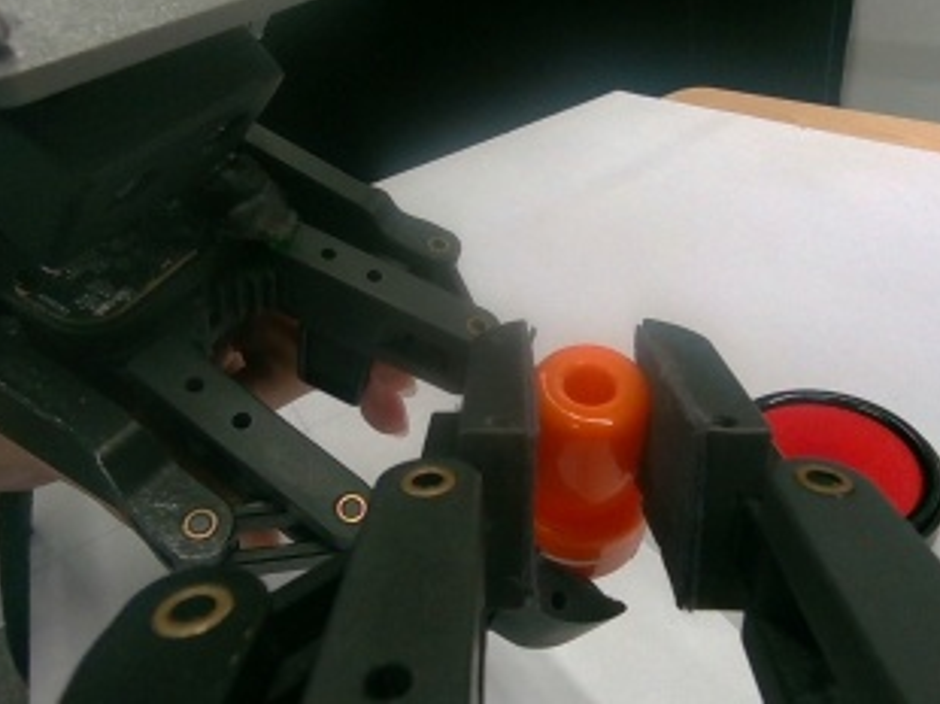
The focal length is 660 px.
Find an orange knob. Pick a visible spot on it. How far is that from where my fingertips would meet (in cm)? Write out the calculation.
Where the fingertips would meet: pixel (578, 377), depth ≈ 11.2 cm
Orange knob: pixel (592, 389), depth ≈ 9.2 cm
Forward = object depth − fingertip depth = 9.2 − 11.2 = -2.0 cm
Right of the fingertips ≈ 0.0 cm
Down from the fingertips ≈ 0.1 cm
Straight-line distance = √(forward² + right² + down²) = √((-2.0)² + 0.0² + 0.1²) = 2.0 cm
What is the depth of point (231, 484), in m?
0.11
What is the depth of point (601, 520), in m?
0.09
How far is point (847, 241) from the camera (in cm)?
33.0
